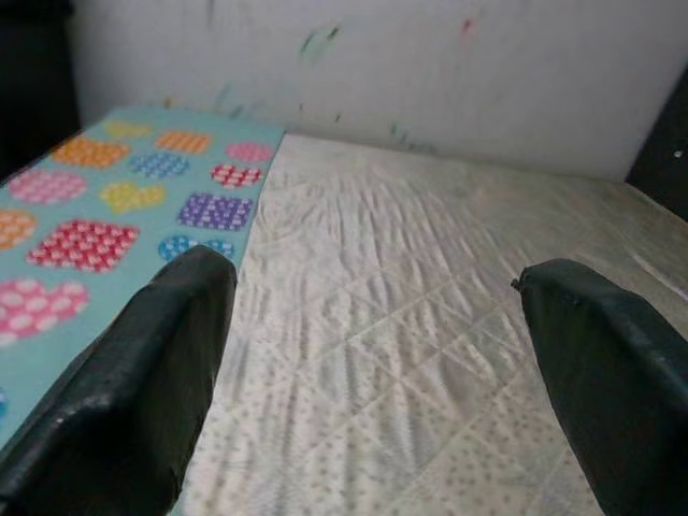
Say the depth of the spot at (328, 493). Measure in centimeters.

approx. 44.3 cm

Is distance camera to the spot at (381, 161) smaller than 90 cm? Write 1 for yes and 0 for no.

0

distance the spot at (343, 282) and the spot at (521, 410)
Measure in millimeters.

approx. 337 mm

